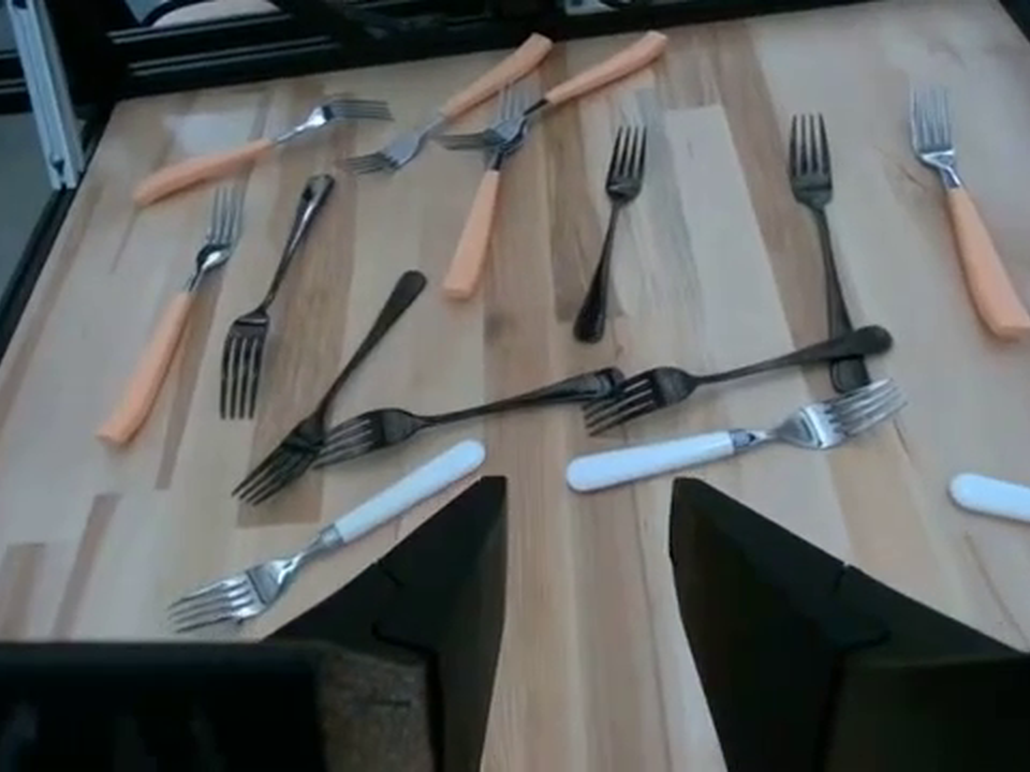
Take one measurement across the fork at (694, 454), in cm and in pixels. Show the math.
Actual span: about 18.0 cm
Endpoints: (571, 486), (903, 402)
Apparent span = sqrt((903 - 571)^2 + (486 - 402)^2) = 342 px
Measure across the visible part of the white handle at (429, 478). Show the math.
Actual span: about 8.6 cm
Endpoints: (340, 534), (483, 446)
Apparent span = sqrt((483 - 340)^2 + (534 - 446)^2) = 168 px
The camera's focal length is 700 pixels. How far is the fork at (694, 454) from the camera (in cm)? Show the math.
Depth = focal length * actual span / apparent span = 700 * 18.0 / 342 = 36.8 cm
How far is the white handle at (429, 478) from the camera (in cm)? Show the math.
Depth = focal length * actual span / apparent span = 700 * 8.6 / 168 = 35.8 cm
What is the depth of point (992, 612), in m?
0.305
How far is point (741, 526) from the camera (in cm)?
8.6
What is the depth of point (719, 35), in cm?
55.1
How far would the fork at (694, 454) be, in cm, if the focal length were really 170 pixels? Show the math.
Depth = focal length * actual span / apparent span = 170 * 18.0 / 342 = 8.9 cm
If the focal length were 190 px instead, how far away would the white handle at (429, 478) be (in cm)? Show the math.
Depth = focal length * actual span / apparent span = 190 * 8.6 / 168 = 9.7 cm
